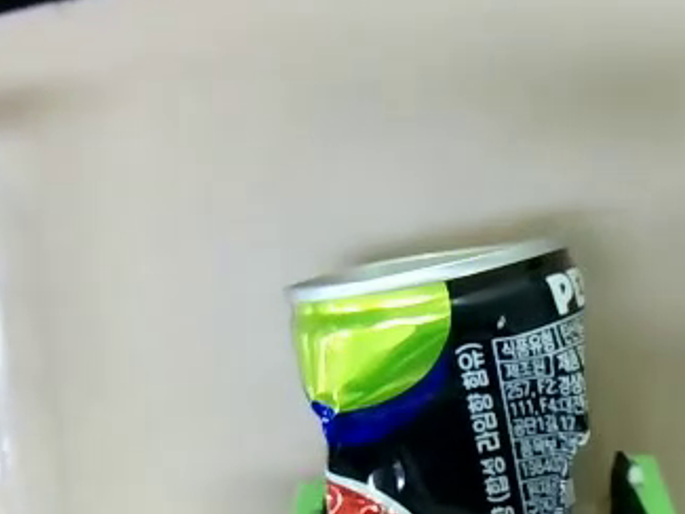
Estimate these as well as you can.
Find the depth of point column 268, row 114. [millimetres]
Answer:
Somewhere near 162 millimetres.
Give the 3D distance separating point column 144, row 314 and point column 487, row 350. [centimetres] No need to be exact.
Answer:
About 9 centimetres, straight-line.
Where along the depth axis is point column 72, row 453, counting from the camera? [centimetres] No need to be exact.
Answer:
18 centimetres or so.
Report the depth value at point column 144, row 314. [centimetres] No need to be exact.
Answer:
The depth is 17 centimetres.
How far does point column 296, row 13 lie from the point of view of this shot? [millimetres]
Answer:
159 millimetres.
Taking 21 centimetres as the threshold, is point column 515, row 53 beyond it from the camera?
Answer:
No.
